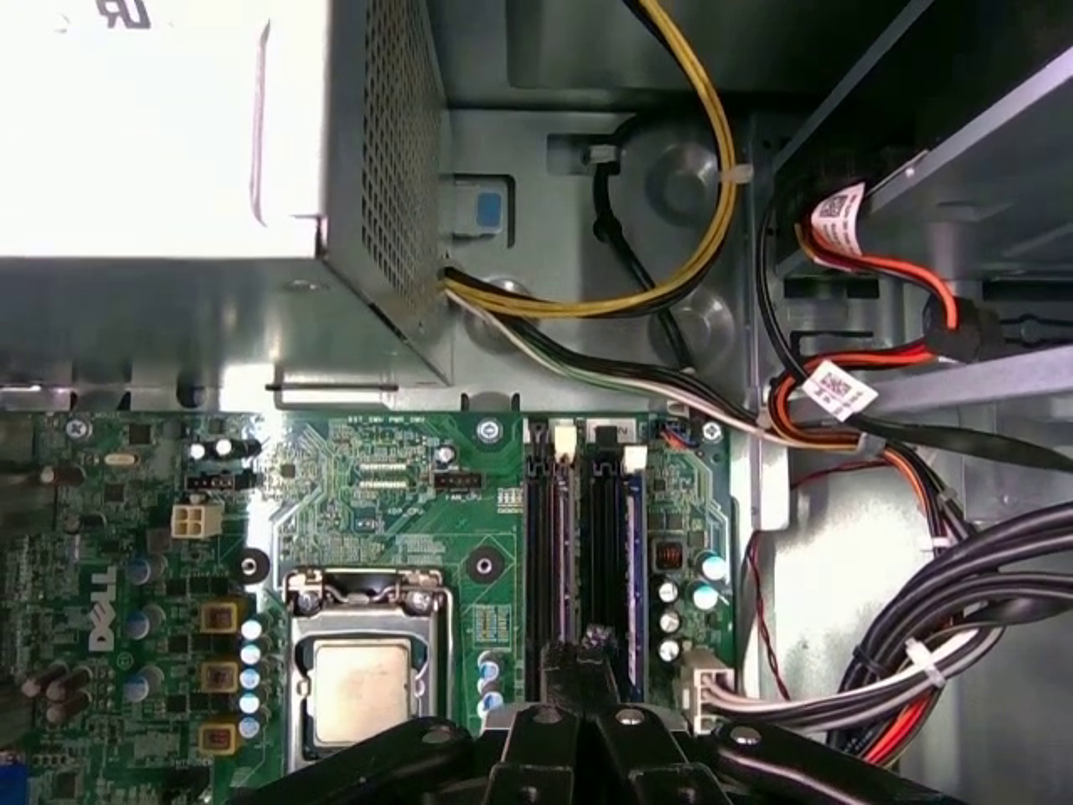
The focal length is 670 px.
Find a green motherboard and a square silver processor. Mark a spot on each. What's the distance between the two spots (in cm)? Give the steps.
Green motherboard: pixel (180, 549), depth ≈ 21.1 cm
Square silver processor: pixel (359, 678), depth ≈ 20.5 cm
Offset in the image plane ≈ 7.1 cm
Depth offset = 21.1 - 20.5 = 0.6 cm
Distance = sqrt(offset in the image plane^2 + depth offset^2) = sqrt(7.1^2 + 0.6^2) = 7.1 cm
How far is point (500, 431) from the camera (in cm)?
21.6
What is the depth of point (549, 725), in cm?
10.2
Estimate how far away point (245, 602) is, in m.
0.21
